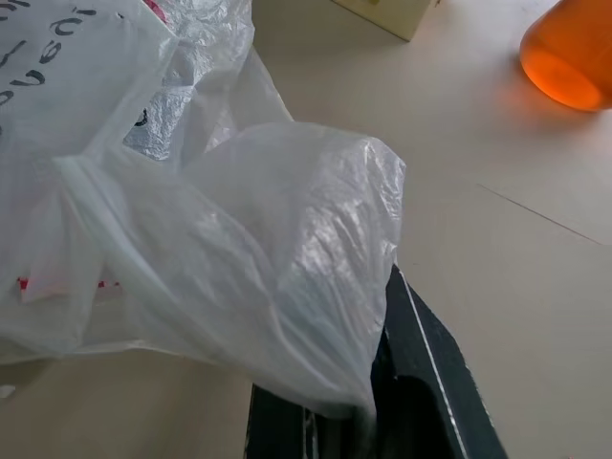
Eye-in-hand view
Question: How far off is the spot at pixel column 324, row 134 from whoever took this picture?
Answer: About 8.4 cm from the camera.

Question: Would the spot at pixel column 542, row 219 be more than 50 cm from the camera in this shot? Yes or no?
Answer: no

Question: Tell me the distance between the camera and the spot at pixel column 563, row 76.
Answer: Its depth is about 29.2 cm.

Question: Is the spot at pixel column 534, row 65 more remote from the camera than the spot at pixel column 323, row 306? Yes or no?
Answer: yes

Question: So how far is the spot at pixel column 338, row 227 from the spot at pixel column 542, row 219?
Answer: Roughly 23.4 cm in a straight line.

